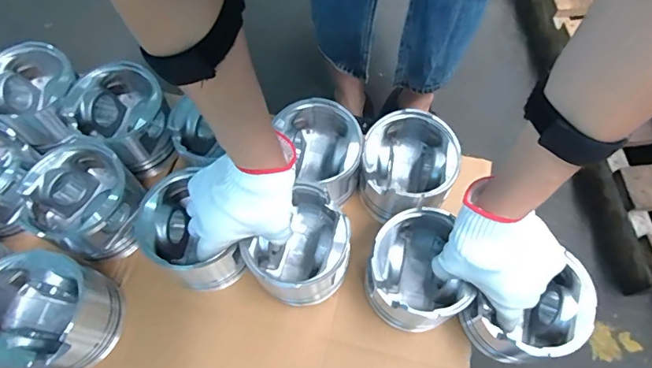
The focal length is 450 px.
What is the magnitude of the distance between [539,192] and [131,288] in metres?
0.44

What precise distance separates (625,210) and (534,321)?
437 mm

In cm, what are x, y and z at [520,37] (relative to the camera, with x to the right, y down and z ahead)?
(46.5, -34.8, 105.6)

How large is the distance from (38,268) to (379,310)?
35.6cm

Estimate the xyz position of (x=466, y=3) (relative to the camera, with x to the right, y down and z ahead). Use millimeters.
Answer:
(176, -225, 559)

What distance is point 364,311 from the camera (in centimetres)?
51.8

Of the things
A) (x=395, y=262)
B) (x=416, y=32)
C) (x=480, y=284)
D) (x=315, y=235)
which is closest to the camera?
(x=480, y=284)

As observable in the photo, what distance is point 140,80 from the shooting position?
585 millimetres

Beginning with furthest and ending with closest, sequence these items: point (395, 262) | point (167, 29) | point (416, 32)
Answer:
point (416, 32) > point (395, 262) > point (167, 29)

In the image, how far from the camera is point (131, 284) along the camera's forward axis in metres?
0.52

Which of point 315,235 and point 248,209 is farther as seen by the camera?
point 315,235

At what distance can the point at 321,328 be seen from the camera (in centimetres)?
50.1

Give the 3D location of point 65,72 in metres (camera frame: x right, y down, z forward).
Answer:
(-0.314, -0.134, 0.556)

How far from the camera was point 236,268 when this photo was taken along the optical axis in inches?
19.52

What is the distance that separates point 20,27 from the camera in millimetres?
1407

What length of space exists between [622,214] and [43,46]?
910 mm

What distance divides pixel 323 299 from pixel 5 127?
412 millimetres

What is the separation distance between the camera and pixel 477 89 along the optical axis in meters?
0.98

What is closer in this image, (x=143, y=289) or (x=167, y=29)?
(x=167, y=29)

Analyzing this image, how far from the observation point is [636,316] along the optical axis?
76.4cm

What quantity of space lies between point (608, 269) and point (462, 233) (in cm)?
58.5

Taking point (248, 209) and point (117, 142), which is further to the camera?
point (117, 142)

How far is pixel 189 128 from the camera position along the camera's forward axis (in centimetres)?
52.4
